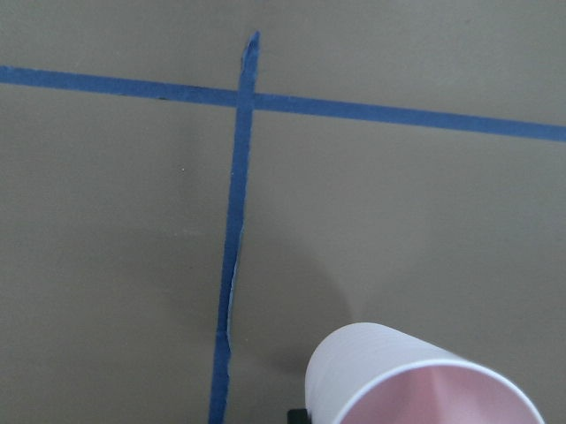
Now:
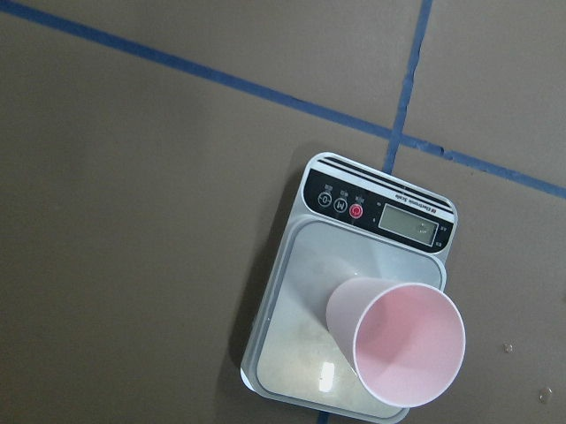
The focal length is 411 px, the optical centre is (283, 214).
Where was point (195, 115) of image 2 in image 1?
out of view
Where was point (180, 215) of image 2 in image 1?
out of view
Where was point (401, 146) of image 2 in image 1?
out of view
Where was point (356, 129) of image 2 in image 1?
out of view
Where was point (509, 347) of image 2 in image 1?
out of view
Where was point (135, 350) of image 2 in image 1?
out of view
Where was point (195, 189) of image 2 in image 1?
out of view
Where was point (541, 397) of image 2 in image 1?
out of view
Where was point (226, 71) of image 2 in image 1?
out of view
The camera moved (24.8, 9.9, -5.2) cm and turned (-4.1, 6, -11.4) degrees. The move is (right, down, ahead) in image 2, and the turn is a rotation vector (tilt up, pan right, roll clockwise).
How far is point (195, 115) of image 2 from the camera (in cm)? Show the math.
Match in image 1: out of view, so can't triangulate
Depth ≈ 33.0 cm
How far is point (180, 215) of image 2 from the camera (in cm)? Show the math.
Match in image 1: out of view, so can't triangulate
Depth ≈ 33.2 cm
